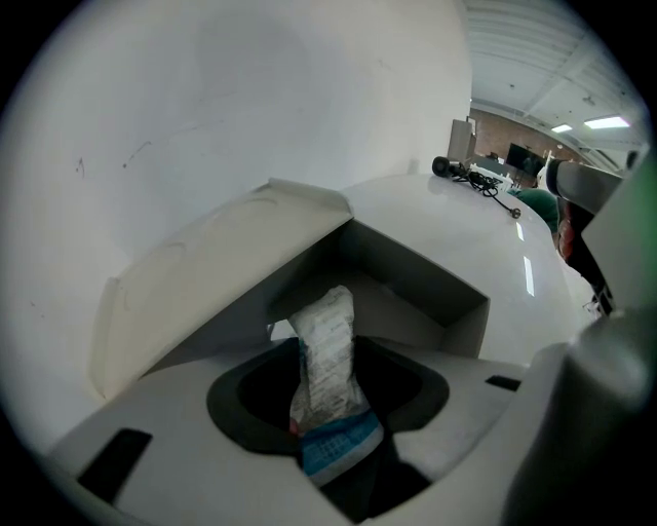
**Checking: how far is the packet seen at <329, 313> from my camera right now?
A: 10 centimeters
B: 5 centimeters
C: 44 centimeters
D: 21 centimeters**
A

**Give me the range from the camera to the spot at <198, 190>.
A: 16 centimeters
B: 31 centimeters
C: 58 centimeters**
A

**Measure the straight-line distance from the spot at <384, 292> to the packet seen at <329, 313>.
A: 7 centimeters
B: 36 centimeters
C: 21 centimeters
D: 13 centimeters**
A

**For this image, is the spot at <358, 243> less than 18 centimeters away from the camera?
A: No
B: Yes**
B

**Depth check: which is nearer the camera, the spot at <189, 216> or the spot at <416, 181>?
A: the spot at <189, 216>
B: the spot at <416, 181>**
A

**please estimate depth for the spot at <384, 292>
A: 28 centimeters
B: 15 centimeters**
B

